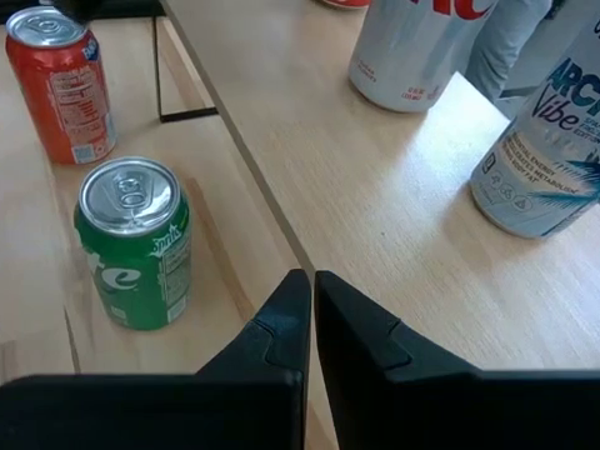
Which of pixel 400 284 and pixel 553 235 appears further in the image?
pixel 553 235

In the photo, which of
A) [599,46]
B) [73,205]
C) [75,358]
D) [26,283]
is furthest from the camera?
[73,205]

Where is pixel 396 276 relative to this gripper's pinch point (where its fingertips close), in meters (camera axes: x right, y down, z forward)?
(0.040, 0.007, 0.085)

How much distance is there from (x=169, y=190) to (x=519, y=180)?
0.18 meters

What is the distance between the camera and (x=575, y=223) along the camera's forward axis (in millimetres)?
243

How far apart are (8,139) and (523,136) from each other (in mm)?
422

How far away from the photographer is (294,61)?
283 millimetres

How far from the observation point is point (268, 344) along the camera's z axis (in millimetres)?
67

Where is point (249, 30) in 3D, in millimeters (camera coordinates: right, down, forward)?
(-37, -143, 295)

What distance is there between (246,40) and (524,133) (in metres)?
0.19

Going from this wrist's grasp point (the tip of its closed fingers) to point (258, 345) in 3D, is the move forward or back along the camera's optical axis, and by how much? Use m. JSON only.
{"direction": "back", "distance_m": 0.044}

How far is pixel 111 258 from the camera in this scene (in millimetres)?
210

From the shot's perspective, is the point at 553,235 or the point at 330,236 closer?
the point at 330,236

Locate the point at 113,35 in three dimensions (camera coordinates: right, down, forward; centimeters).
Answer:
(-23.7, -24.0, 49.8)

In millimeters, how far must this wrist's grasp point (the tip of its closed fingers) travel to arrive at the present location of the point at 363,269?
87

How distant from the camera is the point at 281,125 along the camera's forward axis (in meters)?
0.24

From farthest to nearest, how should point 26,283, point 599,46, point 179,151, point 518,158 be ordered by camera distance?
1. point 179,151
2. point 26,283
3. point 518,158
4. point 599,46

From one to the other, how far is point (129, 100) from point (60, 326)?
26.0 cm

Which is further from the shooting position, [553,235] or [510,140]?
[553,235]

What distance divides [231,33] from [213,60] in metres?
0.04

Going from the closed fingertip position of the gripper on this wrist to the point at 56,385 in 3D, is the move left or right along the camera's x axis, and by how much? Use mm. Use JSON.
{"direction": "left", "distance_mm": 27}

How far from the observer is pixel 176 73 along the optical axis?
48.0 centimetres

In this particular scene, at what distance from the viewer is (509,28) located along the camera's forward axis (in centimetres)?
137.2

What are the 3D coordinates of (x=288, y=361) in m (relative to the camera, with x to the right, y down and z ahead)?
(-0.002, 0.021, 0.062)

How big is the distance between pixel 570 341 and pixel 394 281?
8.6 cm

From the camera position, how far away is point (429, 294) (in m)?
0.19

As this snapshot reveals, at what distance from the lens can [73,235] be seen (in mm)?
326
